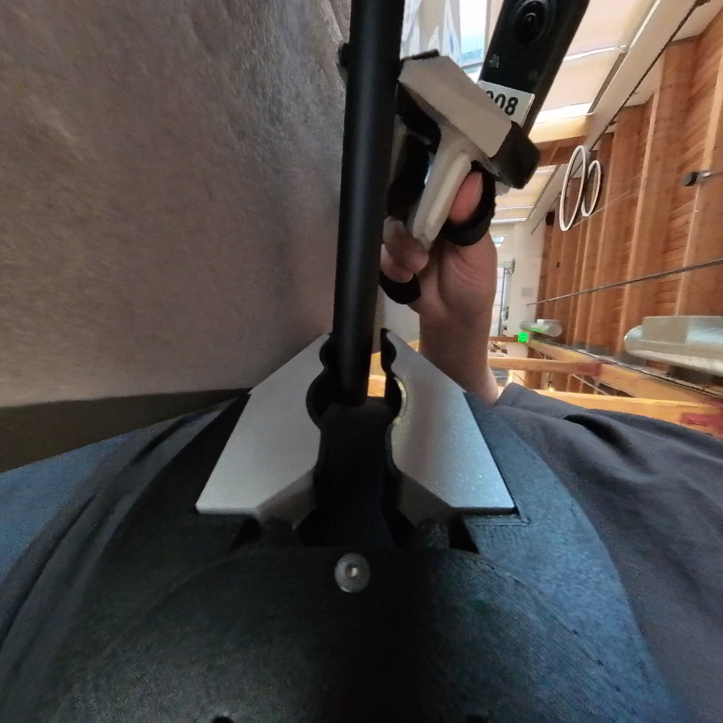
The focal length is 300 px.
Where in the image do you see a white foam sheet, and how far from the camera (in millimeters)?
(156, 196), 70 millimeters

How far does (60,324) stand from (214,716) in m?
0.065

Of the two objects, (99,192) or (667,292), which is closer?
(99,192)

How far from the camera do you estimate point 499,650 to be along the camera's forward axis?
0.138 feet

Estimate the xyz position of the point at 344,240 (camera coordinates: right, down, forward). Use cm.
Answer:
(-0.6, -4.2, 10.5)

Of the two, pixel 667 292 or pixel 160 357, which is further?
pixel 667 292

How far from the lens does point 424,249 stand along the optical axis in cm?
19.8

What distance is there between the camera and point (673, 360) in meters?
2.583

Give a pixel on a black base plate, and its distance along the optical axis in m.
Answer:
[368,156], 0.097 m

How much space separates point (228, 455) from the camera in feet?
0.247

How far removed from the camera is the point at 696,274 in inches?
118.26

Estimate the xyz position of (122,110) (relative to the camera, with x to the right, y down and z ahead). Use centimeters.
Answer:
(-4.9, -5.1, 6.2)

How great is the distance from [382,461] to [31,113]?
15.8 cm

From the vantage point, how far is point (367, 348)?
117mm

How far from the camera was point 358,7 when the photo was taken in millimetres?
87

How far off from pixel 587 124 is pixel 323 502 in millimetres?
7277

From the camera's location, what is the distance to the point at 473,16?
364.6 centimetres

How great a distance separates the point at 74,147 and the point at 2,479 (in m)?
0.074

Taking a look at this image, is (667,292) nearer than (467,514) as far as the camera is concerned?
No
